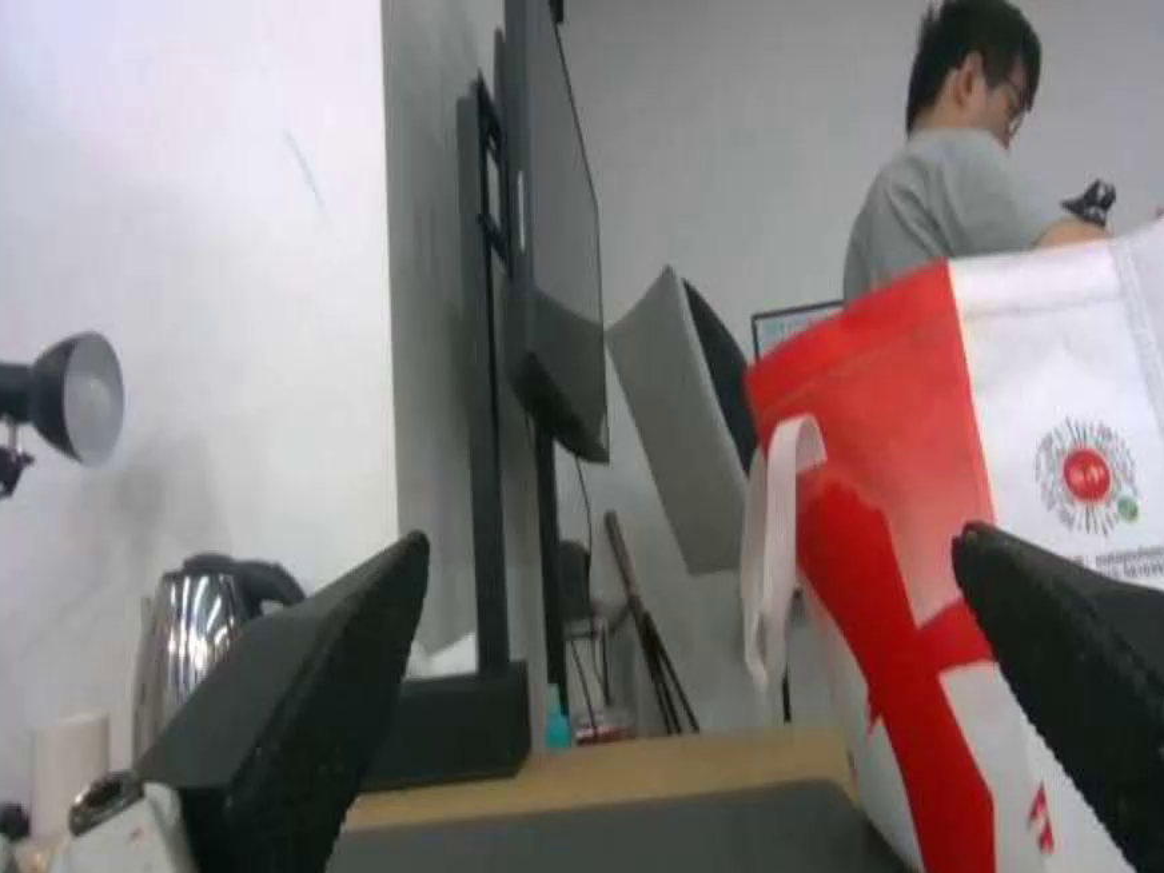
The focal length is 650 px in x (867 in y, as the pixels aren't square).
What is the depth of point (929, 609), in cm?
35.0
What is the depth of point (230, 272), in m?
0.960
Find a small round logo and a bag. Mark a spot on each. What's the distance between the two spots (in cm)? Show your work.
Small round logo: pixel (1083, 455), depth ~ 34.2 cm
Bag: pixel (1073, 398), depth ~ 34.7 cm
Offset across the image ~ 2.3 cm
Depth offset = 34.7 - 34.2 = 0.5 cm
Distance = sqrt(offset across the image**2 + depth offset**2) = sqrt(2.3**2 + 0.5**2) = 2.4 cm
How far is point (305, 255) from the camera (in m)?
0.955
